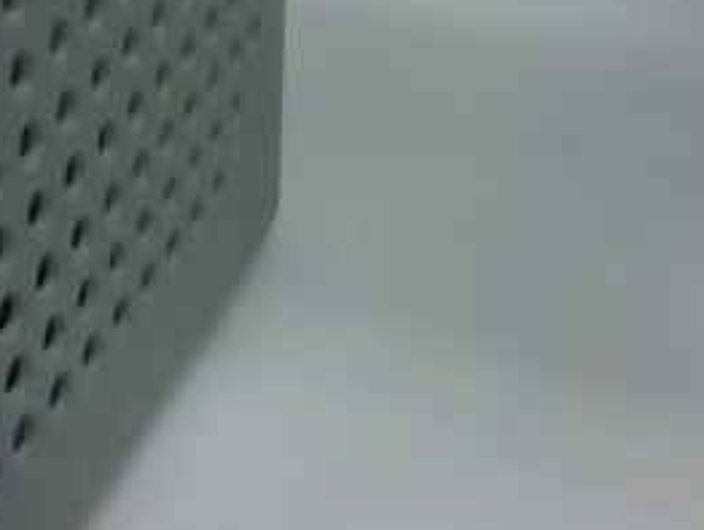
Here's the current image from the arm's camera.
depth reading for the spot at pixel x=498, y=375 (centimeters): 30.3
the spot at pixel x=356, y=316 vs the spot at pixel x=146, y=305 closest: spot at pixel x=146, y=305
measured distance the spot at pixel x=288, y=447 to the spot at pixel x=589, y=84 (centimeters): 15.3
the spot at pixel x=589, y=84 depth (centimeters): 39.9
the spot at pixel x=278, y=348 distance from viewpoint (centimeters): 30.9
